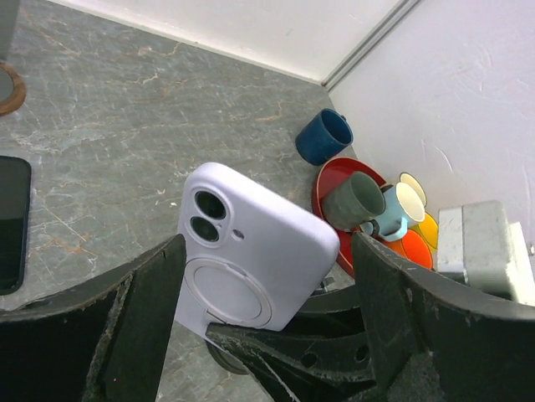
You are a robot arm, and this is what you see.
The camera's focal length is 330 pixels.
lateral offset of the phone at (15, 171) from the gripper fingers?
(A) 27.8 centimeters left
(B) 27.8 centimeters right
(A)
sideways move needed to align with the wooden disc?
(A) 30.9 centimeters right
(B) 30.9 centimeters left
(B)
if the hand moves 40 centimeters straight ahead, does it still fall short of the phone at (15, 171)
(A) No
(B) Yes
(A)
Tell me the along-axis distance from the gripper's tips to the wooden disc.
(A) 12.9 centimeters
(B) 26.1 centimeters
(B)
